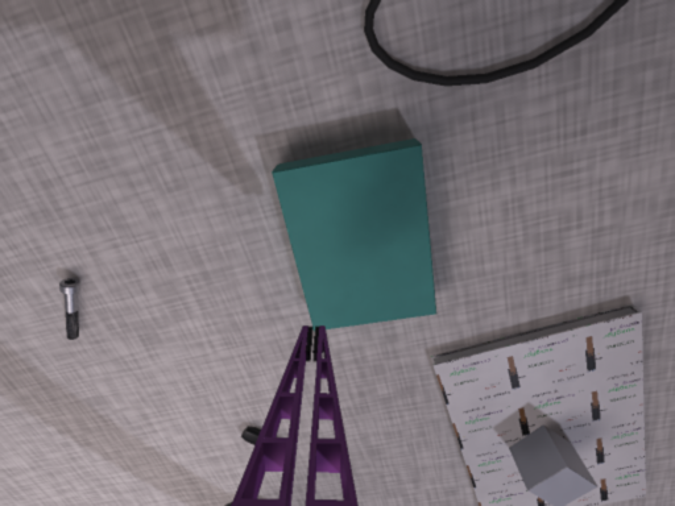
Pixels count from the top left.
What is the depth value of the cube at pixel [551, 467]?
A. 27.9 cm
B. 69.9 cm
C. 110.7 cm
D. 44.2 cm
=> A
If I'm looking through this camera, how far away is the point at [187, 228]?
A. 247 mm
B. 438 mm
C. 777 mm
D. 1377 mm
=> A
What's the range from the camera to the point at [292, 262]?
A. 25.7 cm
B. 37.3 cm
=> A
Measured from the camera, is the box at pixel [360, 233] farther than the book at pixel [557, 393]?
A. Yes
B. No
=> B
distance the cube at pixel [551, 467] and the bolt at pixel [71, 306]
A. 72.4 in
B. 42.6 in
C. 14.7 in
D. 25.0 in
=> C
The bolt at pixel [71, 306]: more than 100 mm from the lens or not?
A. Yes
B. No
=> A
